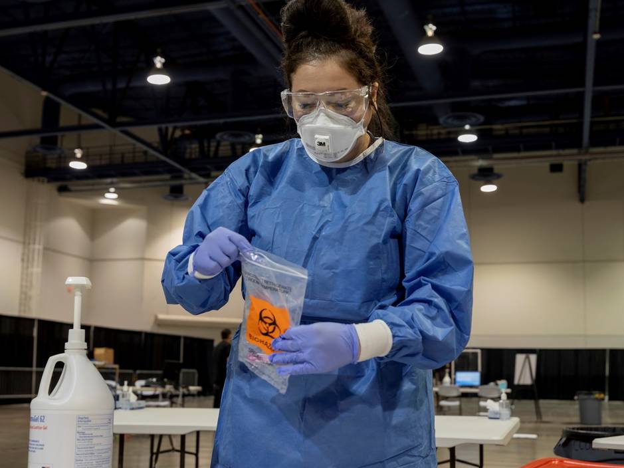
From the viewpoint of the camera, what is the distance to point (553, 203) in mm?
20324

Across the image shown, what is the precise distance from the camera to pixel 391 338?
1.18 m

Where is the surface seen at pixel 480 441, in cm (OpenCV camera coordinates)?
(77, 95, 329)

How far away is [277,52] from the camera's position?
13179mm

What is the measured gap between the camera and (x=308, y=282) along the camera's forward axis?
1.34 metres

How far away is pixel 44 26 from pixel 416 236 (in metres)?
11.1

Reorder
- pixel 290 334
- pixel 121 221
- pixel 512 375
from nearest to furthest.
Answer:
pixel 290 334 → pixel 512 375 → pixel 121 221

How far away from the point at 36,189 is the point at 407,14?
1197 centimetres

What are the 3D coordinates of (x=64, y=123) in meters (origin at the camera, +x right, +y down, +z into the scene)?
(-7.06, -3.16, 20.98)

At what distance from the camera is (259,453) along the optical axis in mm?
1300

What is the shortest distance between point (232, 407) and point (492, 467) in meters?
6.55

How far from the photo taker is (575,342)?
63.0 feet

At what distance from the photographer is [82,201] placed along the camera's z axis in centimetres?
2132

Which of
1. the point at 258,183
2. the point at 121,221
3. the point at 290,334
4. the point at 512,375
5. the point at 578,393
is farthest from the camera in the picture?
the point at 121,221

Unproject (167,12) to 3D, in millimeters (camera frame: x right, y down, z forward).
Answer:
(-2106, -3224, 10679)

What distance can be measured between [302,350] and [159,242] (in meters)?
21.1

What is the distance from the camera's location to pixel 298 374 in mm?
1246

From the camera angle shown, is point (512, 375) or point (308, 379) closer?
point (308, 379)

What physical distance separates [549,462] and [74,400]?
9.95 feet

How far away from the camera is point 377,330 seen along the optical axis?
1.17 metres

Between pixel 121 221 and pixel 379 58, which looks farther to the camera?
pixel 121 221

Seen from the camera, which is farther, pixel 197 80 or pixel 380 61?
pixel 197 80

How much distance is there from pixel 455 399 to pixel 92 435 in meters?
17.6
